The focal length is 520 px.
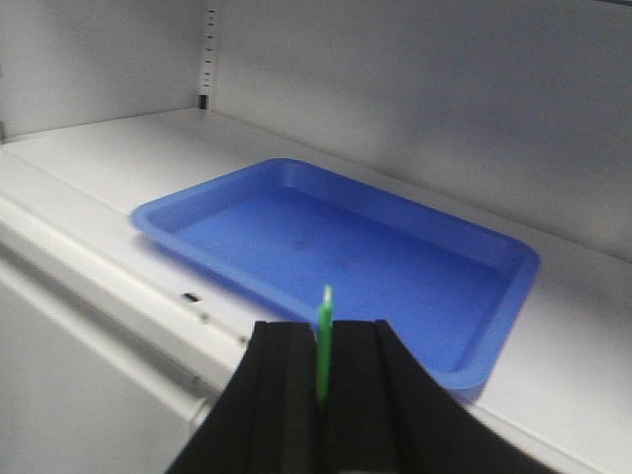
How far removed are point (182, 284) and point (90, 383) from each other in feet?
0.429

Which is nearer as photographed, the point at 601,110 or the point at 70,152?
the point at 601,110

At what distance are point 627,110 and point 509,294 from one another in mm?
292

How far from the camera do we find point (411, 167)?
72.6cm

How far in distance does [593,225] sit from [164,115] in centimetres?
63.4

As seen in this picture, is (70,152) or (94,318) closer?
(94,318)

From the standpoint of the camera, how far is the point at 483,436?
0.075 metres

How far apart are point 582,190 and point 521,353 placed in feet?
0.954

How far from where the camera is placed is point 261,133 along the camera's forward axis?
82.4 centimetres

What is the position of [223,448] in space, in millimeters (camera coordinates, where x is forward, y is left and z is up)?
(77, 13, -31)

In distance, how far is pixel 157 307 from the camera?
0.410 metres

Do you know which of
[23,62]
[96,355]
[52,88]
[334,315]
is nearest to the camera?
[334,315]

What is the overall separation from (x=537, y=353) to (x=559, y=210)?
0.914 feet

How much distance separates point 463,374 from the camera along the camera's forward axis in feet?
1.110

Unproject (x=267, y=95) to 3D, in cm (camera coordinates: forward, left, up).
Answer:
(82.2, 7.7, 22.6)

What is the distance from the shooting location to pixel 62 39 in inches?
25.79

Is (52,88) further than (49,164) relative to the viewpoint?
Yes

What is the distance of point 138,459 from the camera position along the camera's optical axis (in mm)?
461

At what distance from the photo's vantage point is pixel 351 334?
0.115 metres

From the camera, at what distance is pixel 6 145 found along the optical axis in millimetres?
625

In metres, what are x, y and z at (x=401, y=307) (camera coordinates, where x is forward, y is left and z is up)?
(0.444, -0.073, -0.060)

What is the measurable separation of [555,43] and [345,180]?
0.282 m

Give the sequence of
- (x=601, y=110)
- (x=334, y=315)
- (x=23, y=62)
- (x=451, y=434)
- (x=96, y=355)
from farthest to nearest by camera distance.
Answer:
1. (x=23, y=62)
2. (x=601, y=110)
3. (x=96, y=355)
4. (x=334, y=315)
5. (x=451, y=434)
